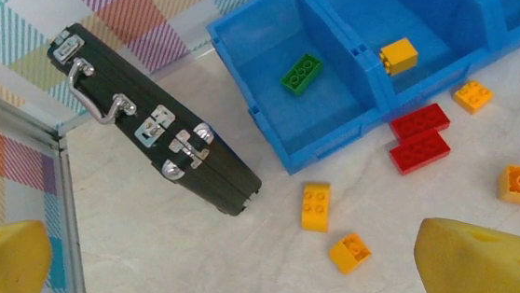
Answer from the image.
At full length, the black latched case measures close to 33.8 centimetres.
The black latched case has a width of 6.1 centimetres.
